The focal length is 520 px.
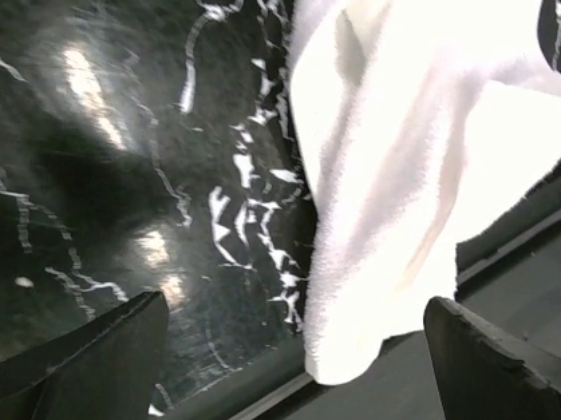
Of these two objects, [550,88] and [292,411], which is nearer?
[550,88]

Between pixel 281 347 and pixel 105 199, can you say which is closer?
pixel 105 199

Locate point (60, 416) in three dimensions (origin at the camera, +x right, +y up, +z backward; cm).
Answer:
(-3.7, -3.4, -8.6)

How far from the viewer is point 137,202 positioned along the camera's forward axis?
200 mm

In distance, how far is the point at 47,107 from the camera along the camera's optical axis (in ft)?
0.588

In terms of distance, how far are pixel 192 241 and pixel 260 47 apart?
82 millimetres

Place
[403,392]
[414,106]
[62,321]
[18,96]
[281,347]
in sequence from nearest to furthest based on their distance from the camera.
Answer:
1. [18,96]
2. [62,321]
3. [414,106]
4. [281,347]
5. [403,392]

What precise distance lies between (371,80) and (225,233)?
86mm

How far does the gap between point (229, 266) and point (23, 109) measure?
0.323 ft

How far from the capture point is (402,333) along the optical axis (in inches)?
10.51

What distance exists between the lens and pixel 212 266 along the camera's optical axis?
0.221m

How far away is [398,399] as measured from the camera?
29.6cm

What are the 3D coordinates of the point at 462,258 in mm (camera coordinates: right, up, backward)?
(109, -29, -306)

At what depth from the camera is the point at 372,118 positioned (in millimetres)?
216

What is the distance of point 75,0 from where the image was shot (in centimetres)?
17.7

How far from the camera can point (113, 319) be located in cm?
12.0

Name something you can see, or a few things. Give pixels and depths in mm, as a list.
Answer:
- white towel (407, 121): 218 mm

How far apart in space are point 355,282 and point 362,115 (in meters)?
0.072
